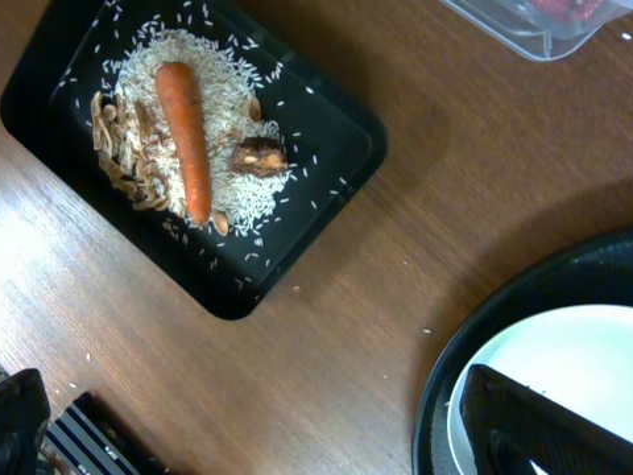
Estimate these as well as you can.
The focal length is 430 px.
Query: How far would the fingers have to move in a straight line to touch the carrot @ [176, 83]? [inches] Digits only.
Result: 10.8
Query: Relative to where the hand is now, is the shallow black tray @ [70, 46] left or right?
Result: left
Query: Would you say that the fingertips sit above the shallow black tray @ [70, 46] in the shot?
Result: no
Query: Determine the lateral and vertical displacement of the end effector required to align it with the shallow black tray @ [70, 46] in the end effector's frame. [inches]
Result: 6.3 to the left, 2.3 up
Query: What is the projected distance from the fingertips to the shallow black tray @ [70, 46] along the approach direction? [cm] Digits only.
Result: 32.4
